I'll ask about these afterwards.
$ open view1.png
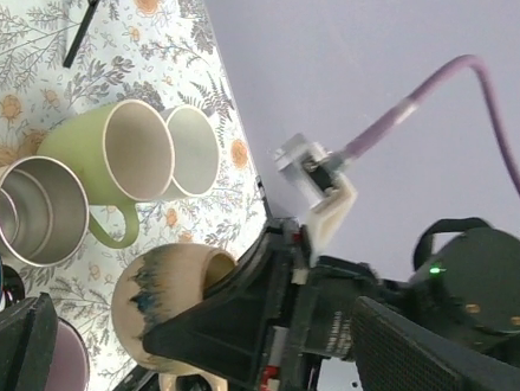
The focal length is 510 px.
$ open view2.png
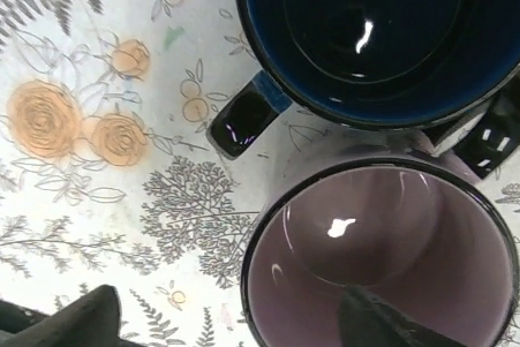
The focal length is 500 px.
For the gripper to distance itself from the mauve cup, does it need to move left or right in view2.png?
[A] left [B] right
[A]
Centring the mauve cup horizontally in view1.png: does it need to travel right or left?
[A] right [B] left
[A]
